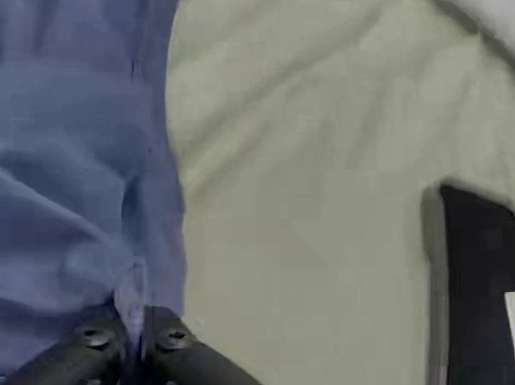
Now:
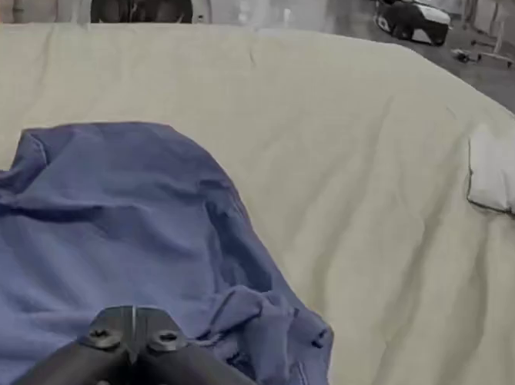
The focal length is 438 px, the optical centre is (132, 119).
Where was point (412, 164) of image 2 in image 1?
out of view
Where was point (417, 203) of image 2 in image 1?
out of view
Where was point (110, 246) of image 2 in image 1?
out of view
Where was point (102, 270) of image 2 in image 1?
out of view
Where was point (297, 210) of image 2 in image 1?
out of view
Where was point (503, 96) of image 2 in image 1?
out of view
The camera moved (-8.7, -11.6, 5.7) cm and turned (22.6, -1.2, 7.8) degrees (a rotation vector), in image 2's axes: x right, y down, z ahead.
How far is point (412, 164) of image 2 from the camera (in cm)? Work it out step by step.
Same point in image 1: out of view, so can't triangulate
Depth by eye ≈ 44.6 cm
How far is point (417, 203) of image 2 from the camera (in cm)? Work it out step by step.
Same point in image 1: out of view, so can't triangulate
Depth by eye ≈ 37.8 cm
